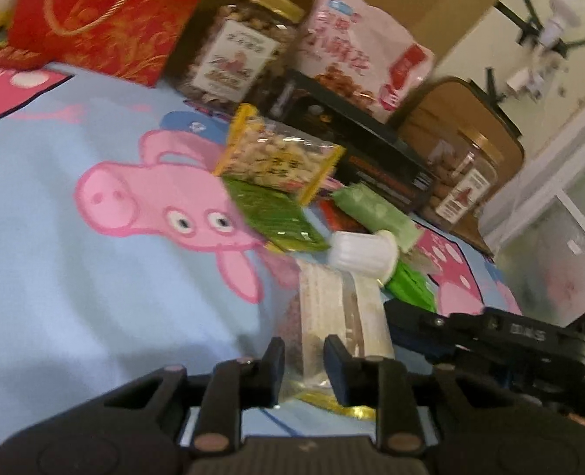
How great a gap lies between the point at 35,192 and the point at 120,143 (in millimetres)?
84

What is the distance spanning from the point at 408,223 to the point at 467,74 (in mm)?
410

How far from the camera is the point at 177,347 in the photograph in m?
0.137

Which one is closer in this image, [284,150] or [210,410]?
[210,410]

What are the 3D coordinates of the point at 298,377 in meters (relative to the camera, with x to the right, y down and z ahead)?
(0.003, 0.065, 0.141)

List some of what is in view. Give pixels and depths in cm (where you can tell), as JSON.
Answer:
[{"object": "pink bag", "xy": [356, 52], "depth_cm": 38.0}, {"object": "yellow lid", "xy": [275, 3], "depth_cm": 28.6}, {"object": "blue pig-print cloth", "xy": [59, 253], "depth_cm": 13.0}, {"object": "black box", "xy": [365, 143], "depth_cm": 31.0}, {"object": "peanut pack", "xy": [278, 161], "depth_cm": 25.2}, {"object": "red gift bag", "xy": [102, 16]}]

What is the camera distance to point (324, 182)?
308 millimetres

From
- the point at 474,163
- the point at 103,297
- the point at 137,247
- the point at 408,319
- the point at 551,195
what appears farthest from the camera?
the point at 551,195

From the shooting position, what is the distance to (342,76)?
0.392 meters

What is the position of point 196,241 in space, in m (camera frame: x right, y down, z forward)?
(-0.059, 0.002, 0.192)

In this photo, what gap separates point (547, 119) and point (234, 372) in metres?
0.848

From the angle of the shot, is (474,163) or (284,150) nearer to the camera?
(284,150)

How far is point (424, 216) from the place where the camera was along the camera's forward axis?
0.487 metres

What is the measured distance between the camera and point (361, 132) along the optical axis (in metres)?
0.301

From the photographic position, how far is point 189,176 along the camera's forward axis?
233 mm

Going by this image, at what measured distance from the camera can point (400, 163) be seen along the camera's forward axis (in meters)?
0.330

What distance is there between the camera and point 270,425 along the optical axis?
0.440 ft

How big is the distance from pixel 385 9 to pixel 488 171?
301 mm
